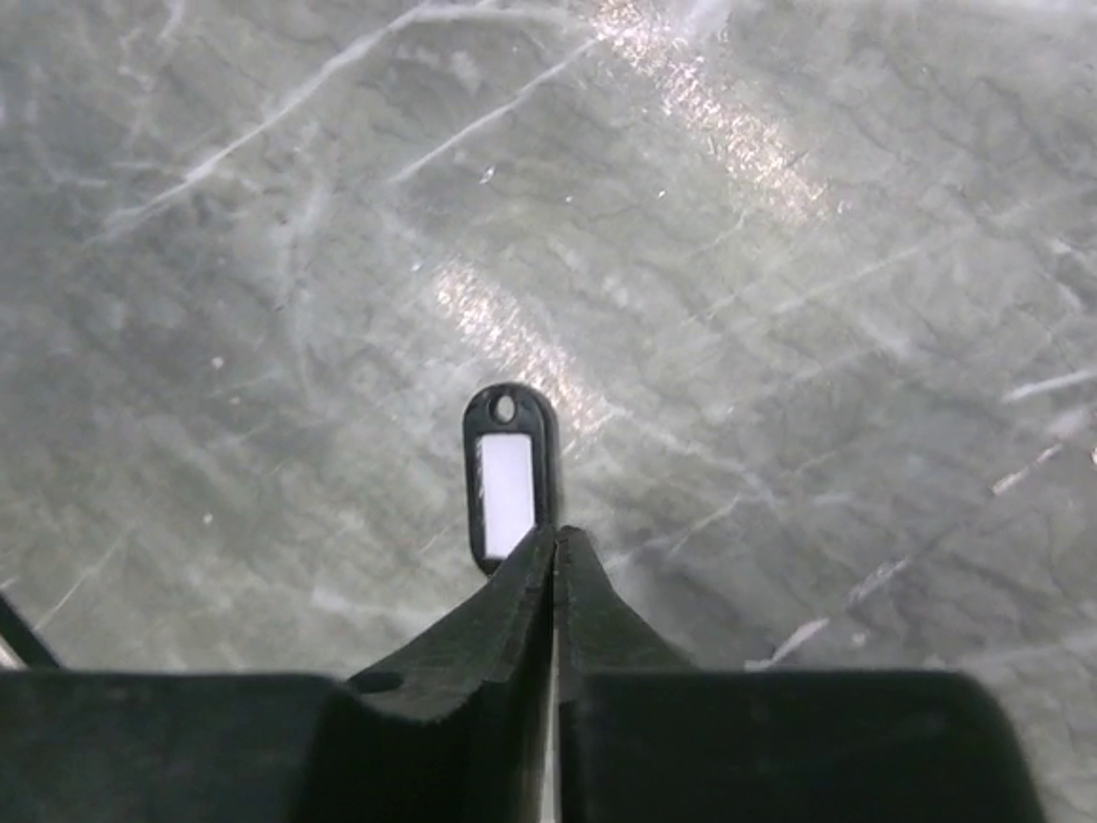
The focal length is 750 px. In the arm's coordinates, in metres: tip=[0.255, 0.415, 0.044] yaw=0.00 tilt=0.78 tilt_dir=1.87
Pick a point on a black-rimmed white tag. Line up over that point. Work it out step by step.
Black-rimmed white tag: pixel (510, 425)
Going straight down, the gripper lands at: (592, 513)
Error right in the image ≈ -0.019 m
Error up in the image ≈ 0.020 m
Image right, in the arm's axes = (cos(yaw), sin(yaw)) = (cos(0.00), sin(0.00)) = (1.000, 0.000)
Image up, in the arm's axes = (-sin(yaw), cos(yaw)) = (0.000, 1.000)
Move = error right · image right + error up · image up = -0.019 · (1.000, 0.000) + 0.020 · (0.000, 1.000) = (-0.019, 0.020) m
New position = tip + move = (0.255, 0.415) + (-0.019, 0.020) = (0.236, 0.435) m
Length of the move = √((-0.019)² + 0.020²) = 0.028 m
Lined up before moving (within 0.02 m)? 0.028 ≥ 0.02, so no
